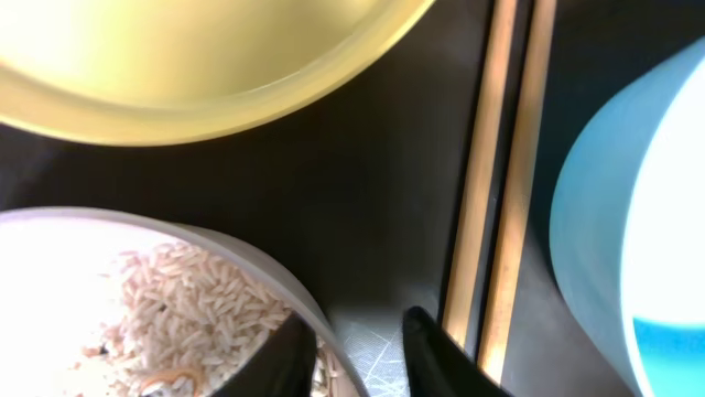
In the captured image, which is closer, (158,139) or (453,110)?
(158,139)

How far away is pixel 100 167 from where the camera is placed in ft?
0.354

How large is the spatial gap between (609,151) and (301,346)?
0.085 m

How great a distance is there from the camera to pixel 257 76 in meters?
0.103

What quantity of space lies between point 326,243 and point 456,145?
0.051 metres

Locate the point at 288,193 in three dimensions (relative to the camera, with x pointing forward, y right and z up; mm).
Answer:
(111, -21, 2)

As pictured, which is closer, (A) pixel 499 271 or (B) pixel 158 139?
(B) pixel 158 139

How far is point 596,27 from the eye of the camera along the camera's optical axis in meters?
0.111

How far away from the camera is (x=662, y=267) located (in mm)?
116

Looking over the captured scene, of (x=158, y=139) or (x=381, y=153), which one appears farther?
(x=381, y=153)

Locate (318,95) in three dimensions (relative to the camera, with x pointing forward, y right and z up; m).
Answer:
(0.090, -0.009, 0.026)

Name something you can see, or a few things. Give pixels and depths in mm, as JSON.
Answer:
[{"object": "brown tray", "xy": [364, 199], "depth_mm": 112}, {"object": "chopsticks", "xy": [479, 188], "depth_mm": 110}, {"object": "rice", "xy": [177, 309], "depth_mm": 104}, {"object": "white bowl", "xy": [66, 277], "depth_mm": 97}]

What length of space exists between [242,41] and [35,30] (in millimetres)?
58

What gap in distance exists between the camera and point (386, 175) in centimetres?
11.2

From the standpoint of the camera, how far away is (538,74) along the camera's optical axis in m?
0.108

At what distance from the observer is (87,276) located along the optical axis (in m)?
0.099

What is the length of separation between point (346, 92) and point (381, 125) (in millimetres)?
15

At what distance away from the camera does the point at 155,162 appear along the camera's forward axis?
0.109m
